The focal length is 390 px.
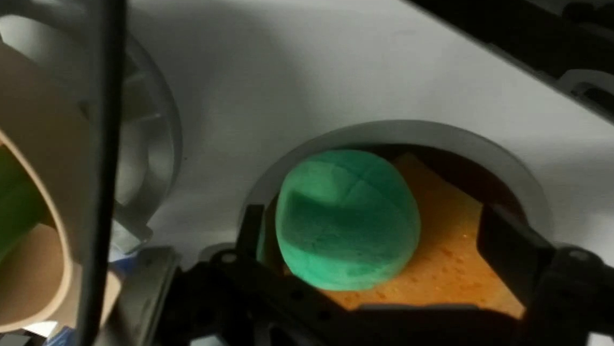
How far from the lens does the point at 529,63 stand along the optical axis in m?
0.164

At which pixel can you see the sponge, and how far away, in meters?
[443,242], 0.182 meters

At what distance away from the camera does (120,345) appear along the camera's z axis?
82mm

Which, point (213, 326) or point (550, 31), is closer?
point (213, 326)

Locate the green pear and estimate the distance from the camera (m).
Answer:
(350, 220), 0.157 m

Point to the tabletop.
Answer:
(325,80)

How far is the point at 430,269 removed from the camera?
183mm

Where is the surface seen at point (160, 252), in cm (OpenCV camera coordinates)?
(-4.3, 2.3, 11.5)

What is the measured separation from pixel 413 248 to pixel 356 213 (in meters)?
0.032

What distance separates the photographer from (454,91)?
0.170 meters

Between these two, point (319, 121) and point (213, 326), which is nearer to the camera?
point (213, 326)

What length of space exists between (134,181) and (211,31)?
3.35 inches

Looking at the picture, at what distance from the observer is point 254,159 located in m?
0.197

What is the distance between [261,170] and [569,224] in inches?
6.10

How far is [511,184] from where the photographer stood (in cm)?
18.6

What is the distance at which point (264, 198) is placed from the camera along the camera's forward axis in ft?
0.678

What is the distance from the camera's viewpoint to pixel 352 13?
15.9 cm

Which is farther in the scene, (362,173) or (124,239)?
(124,239)

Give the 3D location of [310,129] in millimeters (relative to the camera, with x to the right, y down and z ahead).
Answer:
(2, -20, 186)

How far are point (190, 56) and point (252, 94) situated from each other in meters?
0.031
